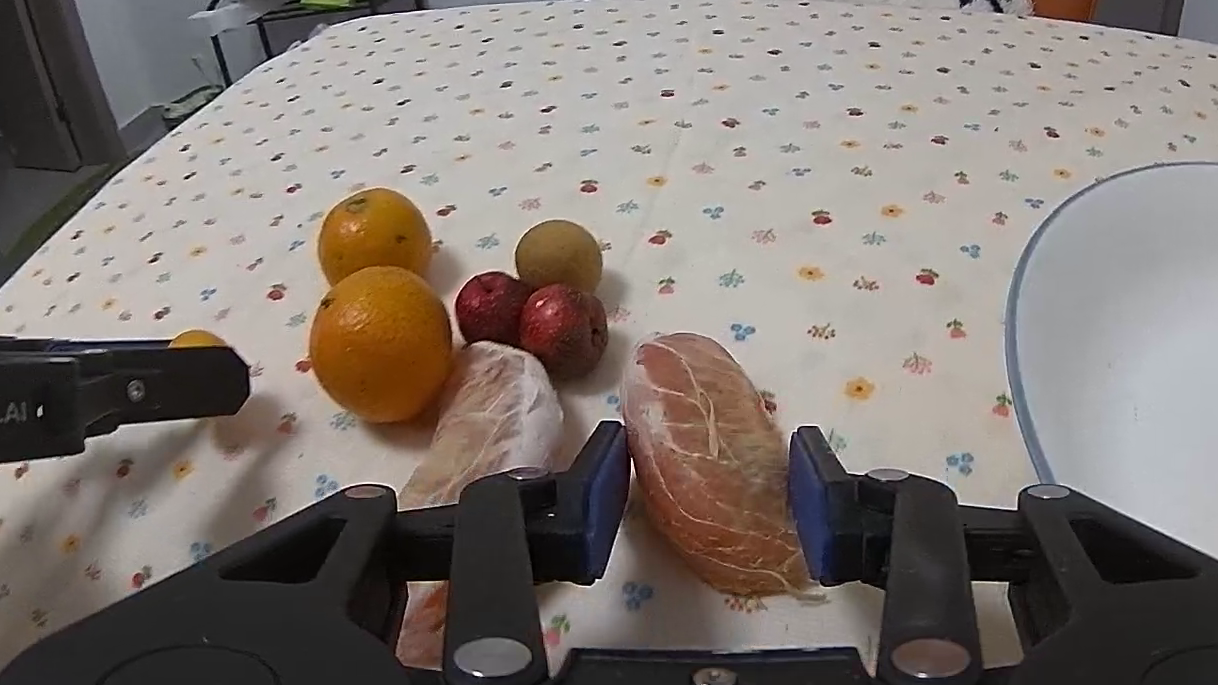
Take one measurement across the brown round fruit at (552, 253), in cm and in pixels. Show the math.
Real size ≈ 2.6 cm
Edges: (515, 249), (602, 260)
Apparent size = √((602 - 515)² + (260 - 249)²) = 88 px
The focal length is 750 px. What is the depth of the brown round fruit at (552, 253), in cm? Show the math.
Depth = focal length × real size / apparent size = 750 × 2.6 / 88 = 22.2 cm
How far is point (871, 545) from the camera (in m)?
0.094
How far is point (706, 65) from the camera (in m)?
0.370
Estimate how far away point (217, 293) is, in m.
0.237
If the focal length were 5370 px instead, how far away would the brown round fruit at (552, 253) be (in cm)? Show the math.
Depth = focal length × real size / apparent size = 5370 × 2.6 / 88 = 158.7 cm
